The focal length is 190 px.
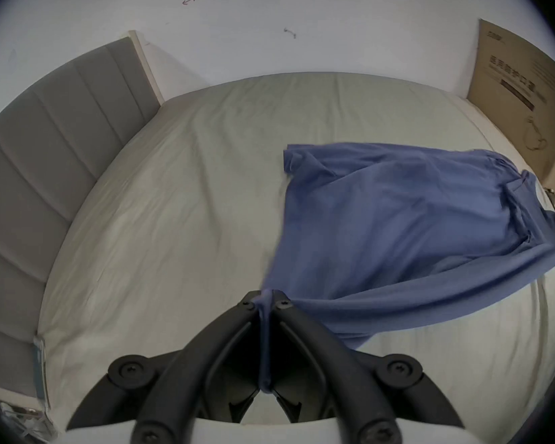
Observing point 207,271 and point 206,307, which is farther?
point 207,271

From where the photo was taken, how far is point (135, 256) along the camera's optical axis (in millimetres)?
217

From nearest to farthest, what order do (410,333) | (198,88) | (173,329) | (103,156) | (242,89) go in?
(410,333) → (173,329) → (103,156) → (242,89) → (198,88)

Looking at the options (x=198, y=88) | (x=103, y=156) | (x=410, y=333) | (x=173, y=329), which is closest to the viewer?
(x=410, y=333)

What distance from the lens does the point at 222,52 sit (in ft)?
1.688

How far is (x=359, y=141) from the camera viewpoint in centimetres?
29.7

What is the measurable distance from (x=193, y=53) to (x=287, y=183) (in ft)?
2.404

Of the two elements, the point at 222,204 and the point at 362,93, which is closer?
the point at 222,204

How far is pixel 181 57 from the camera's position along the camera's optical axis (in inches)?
19.84

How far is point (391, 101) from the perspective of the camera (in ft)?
1.293

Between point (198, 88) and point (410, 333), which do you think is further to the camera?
point (198, 88)

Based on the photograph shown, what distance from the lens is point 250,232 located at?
0.726 feet

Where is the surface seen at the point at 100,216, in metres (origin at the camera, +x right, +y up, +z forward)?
(-0.355, 0.007, 0.274)

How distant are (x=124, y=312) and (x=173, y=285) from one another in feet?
0.288

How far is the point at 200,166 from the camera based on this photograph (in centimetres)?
30.1

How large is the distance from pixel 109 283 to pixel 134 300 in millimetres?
66

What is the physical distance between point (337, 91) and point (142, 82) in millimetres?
706

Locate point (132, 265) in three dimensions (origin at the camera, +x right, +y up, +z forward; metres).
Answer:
(-0.199, -0.063, 0.209)

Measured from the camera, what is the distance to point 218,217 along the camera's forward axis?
0.781ft

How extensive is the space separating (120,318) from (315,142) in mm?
394

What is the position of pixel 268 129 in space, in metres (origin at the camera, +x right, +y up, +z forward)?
(-0.015, 0.178, 0.342)

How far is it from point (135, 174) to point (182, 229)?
0.230 meters

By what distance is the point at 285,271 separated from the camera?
7.13 inches
